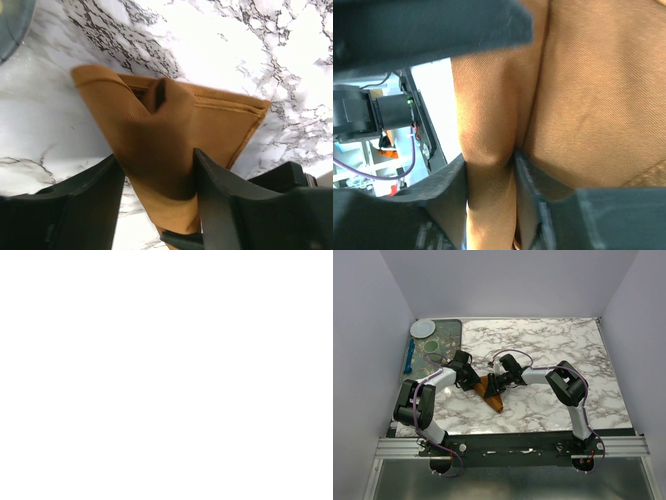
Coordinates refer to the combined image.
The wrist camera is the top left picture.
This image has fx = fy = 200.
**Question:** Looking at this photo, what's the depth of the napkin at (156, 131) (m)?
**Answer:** 0.108 m

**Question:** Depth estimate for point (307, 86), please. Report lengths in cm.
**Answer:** 19.3 cm

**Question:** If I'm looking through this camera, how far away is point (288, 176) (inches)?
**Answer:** 6.3 in

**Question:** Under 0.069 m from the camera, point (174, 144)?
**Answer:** no

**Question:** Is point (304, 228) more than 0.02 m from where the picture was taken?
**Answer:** yes

